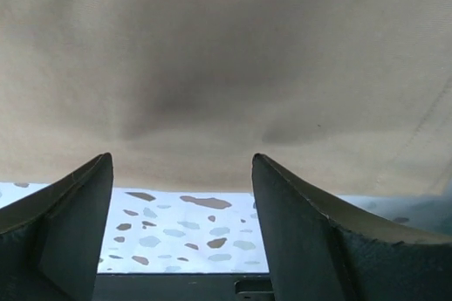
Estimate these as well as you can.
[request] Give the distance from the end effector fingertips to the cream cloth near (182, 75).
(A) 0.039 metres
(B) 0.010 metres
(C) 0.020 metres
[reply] A
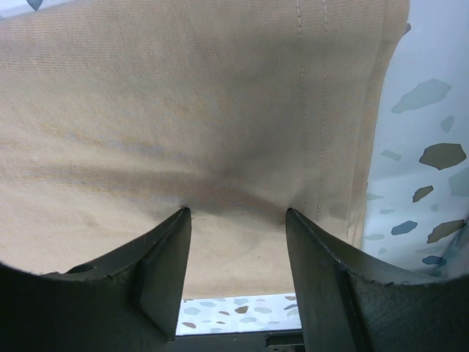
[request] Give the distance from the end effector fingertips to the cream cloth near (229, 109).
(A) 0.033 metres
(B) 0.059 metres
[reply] B
